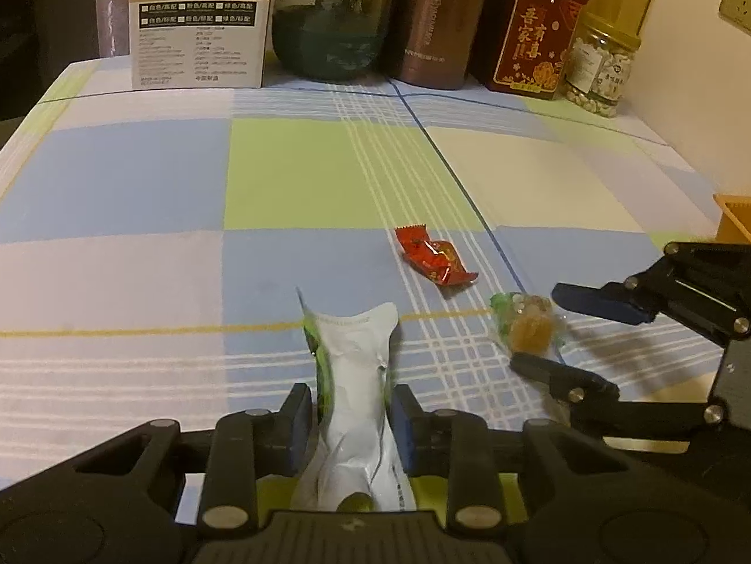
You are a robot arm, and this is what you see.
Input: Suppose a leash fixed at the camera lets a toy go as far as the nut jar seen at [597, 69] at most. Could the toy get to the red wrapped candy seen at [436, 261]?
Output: yes
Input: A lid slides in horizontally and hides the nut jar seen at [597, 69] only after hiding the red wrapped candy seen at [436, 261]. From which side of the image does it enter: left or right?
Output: left
